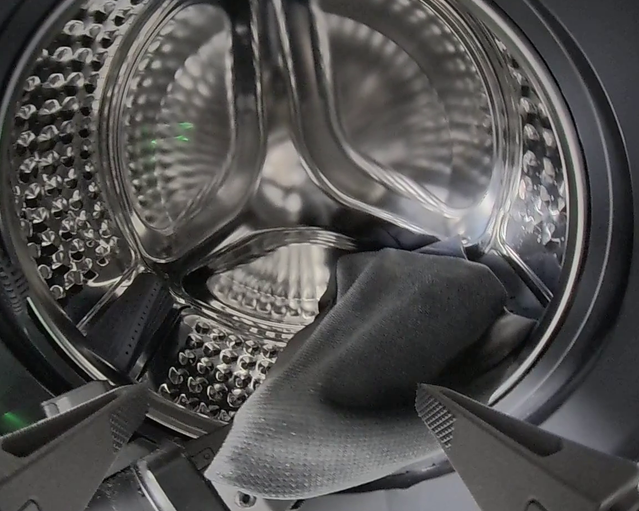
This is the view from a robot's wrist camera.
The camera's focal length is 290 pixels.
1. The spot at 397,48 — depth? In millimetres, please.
255
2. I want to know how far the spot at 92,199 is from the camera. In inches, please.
11.8
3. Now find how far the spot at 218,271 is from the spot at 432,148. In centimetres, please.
32.4
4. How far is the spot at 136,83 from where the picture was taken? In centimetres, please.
27.3
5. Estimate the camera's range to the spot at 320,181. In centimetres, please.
29.8
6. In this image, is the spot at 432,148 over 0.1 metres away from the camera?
yep
